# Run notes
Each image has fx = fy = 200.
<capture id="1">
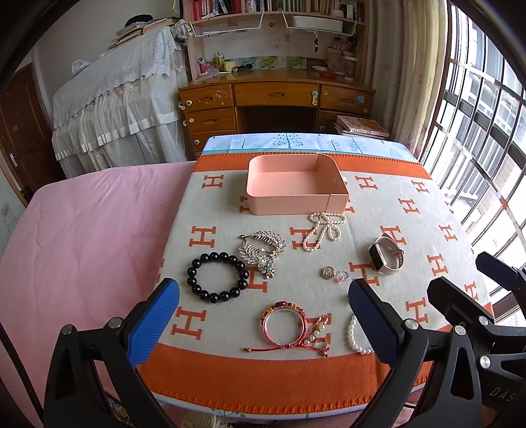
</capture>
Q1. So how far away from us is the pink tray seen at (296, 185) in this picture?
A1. about 40.5 centimeters

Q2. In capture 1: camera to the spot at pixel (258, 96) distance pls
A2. about 99.6 centimeters

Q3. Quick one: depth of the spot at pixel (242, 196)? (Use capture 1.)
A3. about 39.4 centimeters

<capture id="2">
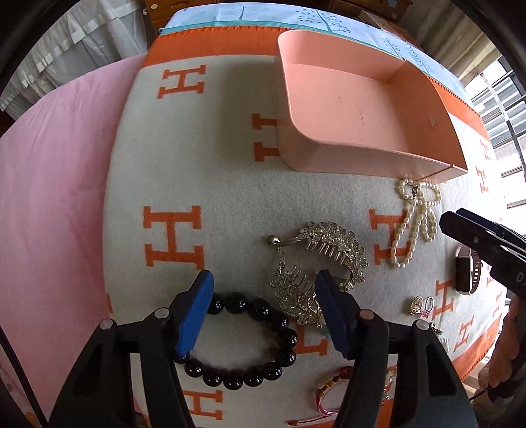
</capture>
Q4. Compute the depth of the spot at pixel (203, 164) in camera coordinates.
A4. about 13.9 centimeters

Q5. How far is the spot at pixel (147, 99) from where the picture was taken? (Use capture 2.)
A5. about 14.3 centimeters

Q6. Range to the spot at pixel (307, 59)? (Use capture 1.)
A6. about 114.3 centimeters

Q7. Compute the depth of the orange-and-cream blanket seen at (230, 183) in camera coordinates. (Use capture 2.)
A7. about 13.9 centimeters

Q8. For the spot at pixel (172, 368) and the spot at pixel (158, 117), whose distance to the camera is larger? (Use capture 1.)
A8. the spot at pixel (158, 117)

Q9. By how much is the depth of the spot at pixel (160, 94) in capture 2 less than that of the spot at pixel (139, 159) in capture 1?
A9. 108.7 centimeters

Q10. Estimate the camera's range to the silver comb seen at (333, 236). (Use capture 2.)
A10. about 13.5 centimeters

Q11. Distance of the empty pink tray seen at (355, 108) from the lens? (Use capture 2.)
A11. about 15.3 centimeters

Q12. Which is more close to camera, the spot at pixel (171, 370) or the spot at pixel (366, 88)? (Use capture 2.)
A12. the spot at pixel (171, 370)

